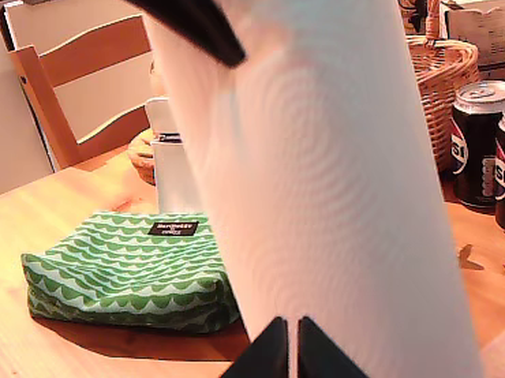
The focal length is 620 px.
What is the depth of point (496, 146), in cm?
55.4
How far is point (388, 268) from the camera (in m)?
0.231
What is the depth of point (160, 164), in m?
0.640
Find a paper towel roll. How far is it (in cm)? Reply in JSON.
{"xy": [307, 142], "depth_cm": 21.4}
